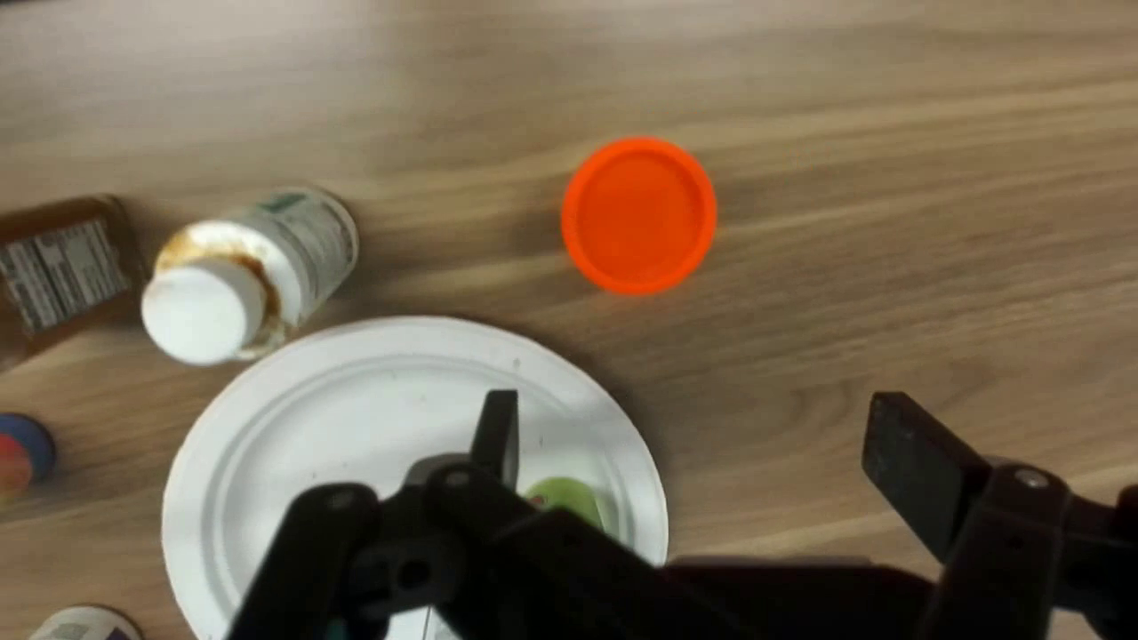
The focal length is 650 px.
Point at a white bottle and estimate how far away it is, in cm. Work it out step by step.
Pixel: (251, 268)
Edge pixels: (228, 219), (277, 346)
Apparent span = sqrt((277 - 228)^2 + (346 - 219)^2) = 136 px
Real span: about 3.9 cm
Distance = focal length * real span / apparent span = 650 * 3.9 / 136 = 18.6 cm
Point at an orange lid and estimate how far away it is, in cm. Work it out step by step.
Pixel: (637, 207)
Edge pixels: (639, 138), (639, 293)
Apparent span = 293 - 138 = 155 px
Real span: about 5.0 cm
Distance = focal length * real span / apparent span = 650 * 5.0 / 155 = 21.0 cm
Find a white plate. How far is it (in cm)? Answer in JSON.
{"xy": [357, 403], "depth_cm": 28.2}
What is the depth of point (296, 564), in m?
0.09
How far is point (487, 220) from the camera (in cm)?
26.4
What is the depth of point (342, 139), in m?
0.25
